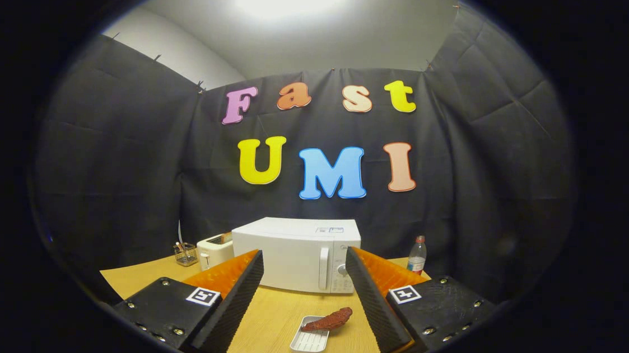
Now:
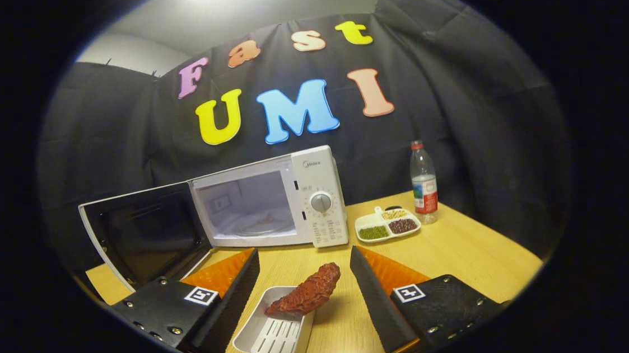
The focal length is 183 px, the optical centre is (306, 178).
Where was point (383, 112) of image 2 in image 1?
[405, 189]
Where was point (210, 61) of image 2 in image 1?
[260, 93]
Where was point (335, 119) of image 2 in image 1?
[363, 189]
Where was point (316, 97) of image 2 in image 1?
[352, 166]
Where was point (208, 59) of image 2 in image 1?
[258, 90]
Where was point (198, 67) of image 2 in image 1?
[247, 96]
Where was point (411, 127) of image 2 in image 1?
[424, 205]
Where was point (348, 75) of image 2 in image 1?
[385, 147]
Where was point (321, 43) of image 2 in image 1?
[368, 105]
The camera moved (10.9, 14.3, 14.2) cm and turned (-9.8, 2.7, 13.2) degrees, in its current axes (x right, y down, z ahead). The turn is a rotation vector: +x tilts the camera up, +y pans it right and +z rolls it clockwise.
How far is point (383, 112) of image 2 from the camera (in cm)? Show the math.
Same point in image 1: (405, 189)
Lens distortion: too large to triangulate
Estimated depth ≈ 74.9 cm
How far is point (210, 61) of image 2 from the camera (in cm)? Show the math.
Same point in image 1: (260, 93)
Lens distortion: too large to triangulate
Estimated depth ≈ 86.7 cm
